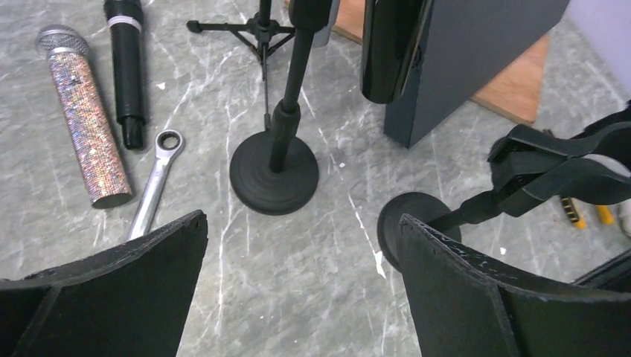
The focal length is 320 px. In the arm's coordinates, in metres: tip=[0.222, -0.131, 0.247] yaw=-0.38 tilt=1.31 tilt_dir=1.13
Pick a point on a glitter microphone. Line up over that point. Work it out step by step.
Glitter microphone: pixel (62, 44)
Spot straight below the gripper: (265, 278)
Gap right in the image ≈ -0.251 m
Gap up in the image ≈ 0.244 m
Image right, in the arm's axes = (cos(yaw), sin(yaw)) = (cos(-0.38), sin(-0.38)) = (0.929, -0.371)
Image up, in the arm's axes = (-sin(yaw), cos(yaw)) = (0.371, 0.929)
Move = gap right × image right + gap up × image up = -0.251 × (0.929, -0.371) + 0.244 × (0.371, 0.929) = (-0.143, 0.320) m
Target = tip + move = (0.222, -0.131) + (-0.143, 0.320) = (0.079, 0.189) m
Length of the move = √((-0.143)² + 0.320²) = 0.350 m
Already lined up (within 0.02 m)? 0.350 ≥ 0.02, so no
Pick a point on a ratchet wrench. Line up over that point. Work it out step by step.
Ratchet wrench: pixel (167, 152)
Spot straight below the gripper: (265, 278)
Gap right in the image ≈ -0.125 m
Gap up in the image ≈ 0.137 m
Image right, in the arm's axes = (cos(yaw), sin(yaw)) = (cos(-0.38), sin(-0.38)) = (0.929, -0.371)
Image up, in the arm's axes = (-sin(yaw), cos(yaw)) = (0.371, 0.929)
Move = gap right × image right + gap up × image up = -0.125 × (0.929, -0.371) + 0.137 × (0.371, 0.929) = (-0.065, 0.174) m
Target = tip + move = (0.222, -0.131) + (-0.065, 0.174) = (0.157, 0.043) m
Length of the move = √((-0.065)² + 0.174²) = 0.186 m
Already lined up (within 0.02 m)? 0.186 ≥ 0.02, so no
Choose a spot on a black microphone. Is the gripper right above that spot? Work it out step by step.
Black microphone: pixel (128, 81)
Spot straight below the gripper: (265, 278)
Gap right in the image ≈ -0.179 m
Gap up in the image ≈ 0.216 m
Image right, in the arm's axes = (cos(yaw), sin(yaw)) = (cos(-0.38), sin(-0.38)) = (0.929, -0.371)
Image up, in the arm's axes = (-sin(yaw), cos(yaw)) = (0.371, 0.929)
Move = gap right × image right + gap up × image up = -0.179 × (0.929, -0.371) + 0.216 × (0.371, 0.929) = (-0.086, 0.267) m
Target = tip + move = (0.222, -0.131) + (-0.086, 0.267) = (0.136, 0.136) m
Length of the move = √((-0.086)² + 0.267²) = 0.281 m
Lined up (within 0.02 m)? 0.281 ≥ 0.02, so no
